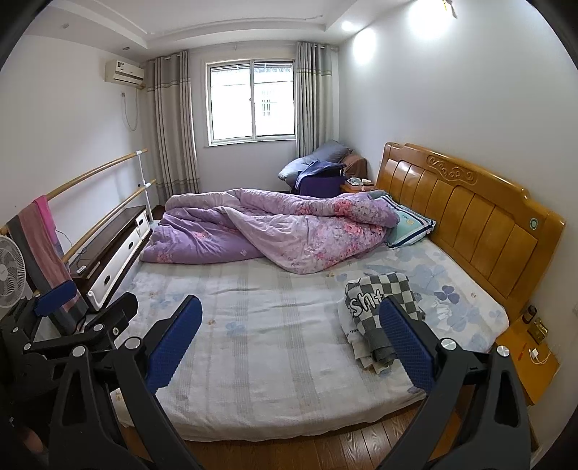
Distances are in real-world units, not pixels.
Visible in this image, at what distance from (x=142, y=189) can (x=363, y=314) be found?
2699 mm

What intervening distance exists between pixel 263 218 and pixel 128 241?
1.639 meters

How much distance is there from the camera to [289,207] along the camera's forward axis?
149.0 cm

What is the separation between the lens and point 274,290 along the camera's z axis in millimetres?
1030

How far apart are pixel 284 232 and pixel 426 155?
1.188m

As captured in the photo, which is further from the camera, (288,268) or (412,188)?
(412,188)

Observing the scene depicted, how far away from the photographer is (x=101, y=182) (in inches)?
69.47

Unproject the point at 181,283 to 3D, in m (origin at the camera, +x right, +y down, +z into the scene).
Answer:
(-0.554, 0.239, 1.034)

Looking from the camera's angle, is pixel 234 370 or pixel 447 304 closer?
pixel 234 370

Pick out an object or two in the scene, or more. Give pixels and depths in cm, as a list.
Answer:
- folded checkered garment (391,286): 80.9 cm
- wooden headboard (469,213): 98.1 cm

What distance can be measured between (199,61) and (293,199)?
2.863 m

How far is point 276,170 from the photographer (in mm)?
3363

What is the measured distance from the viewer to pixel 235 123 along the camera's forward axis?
3088 millimetres

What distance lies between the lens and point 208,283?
1.054m

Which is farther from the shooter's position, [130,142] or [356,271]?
[130,142]

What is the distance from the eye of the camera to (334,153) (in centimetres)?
268.8

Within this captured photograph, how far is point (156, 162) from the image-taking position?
290.6 centimetres

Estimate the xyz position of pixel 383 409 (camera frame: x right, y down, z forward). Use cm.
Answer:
(31.8, 58.3, 53.4)
